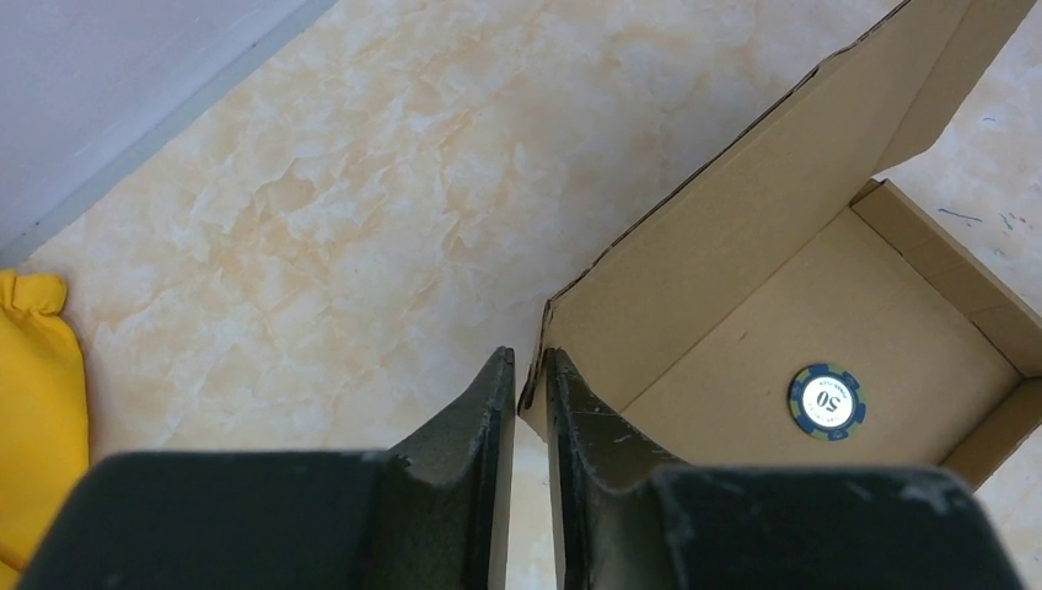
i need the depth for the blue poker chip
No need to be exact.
It's 11 inches away.
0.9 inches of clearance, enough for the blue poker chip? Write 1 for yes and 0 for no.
0
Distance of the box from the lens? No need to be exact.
Its depth is about 12 inches.
